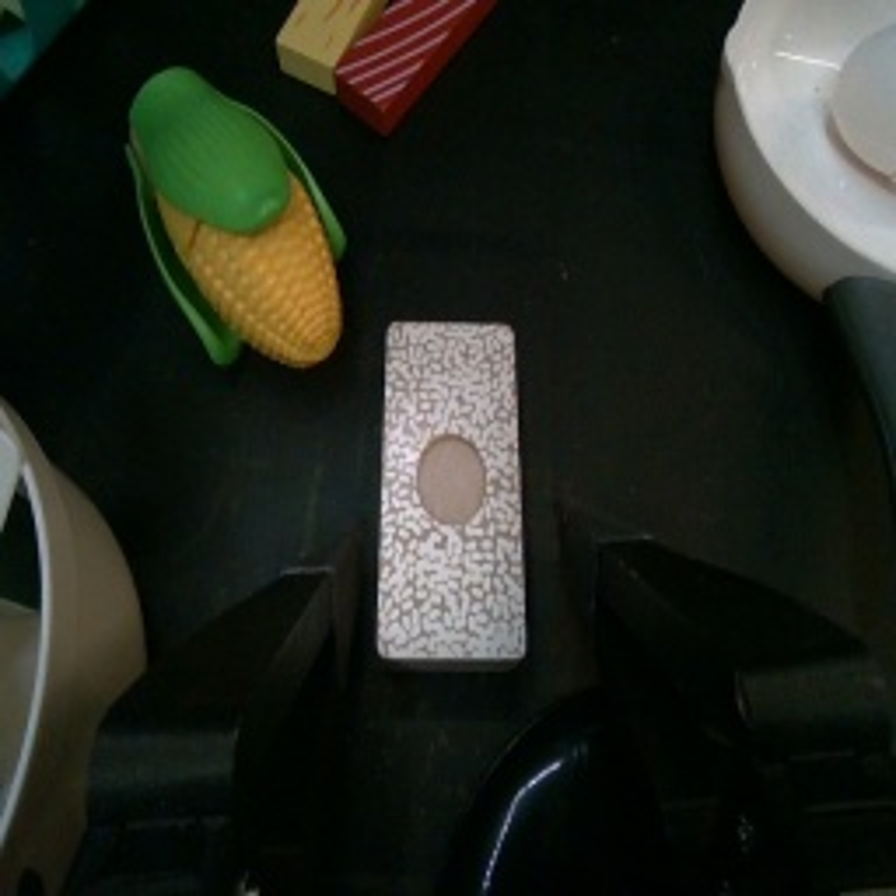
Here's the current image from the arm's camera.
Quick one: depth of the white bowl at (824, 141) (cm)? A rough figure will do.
approximately 21 cm
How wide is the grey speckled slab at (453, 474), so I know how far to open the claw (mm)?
approximately 34 mm
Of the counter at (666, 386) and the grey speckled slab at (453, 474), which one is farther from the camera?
the counter
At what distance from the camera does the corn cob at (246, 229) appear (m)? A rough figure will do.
approximately 0.14 m
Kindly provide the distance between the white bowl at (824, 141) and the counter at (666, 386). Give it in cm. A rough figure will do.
approximately 11 cm
